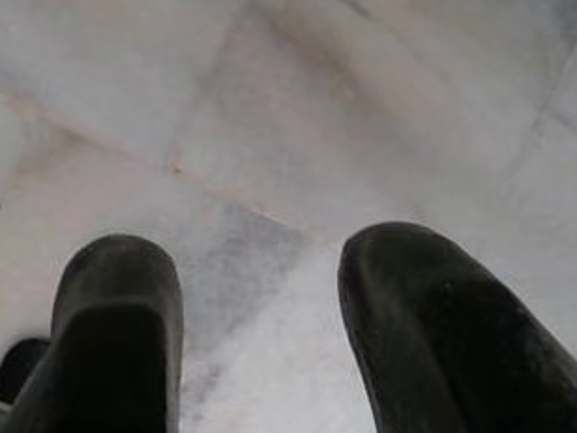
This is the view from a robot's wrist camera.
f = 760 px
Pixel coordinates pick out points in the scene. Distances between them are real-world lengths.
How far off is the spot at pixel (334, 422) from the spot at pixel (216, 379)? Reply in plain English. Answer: I get 10.9 cm.
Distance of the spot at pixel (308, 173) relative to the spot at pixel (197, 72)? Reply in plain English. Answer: Just about 12.9 cm.
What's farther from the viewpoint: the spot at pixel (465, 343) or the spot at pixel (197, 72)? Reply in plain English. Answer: I'd go with the spot at pixel (197, 72).
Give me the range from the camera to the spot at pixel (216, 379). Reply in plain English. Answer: About 63.8 cm from the camera.
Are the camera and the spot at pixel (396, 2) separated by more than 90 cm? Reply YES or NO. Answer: NO
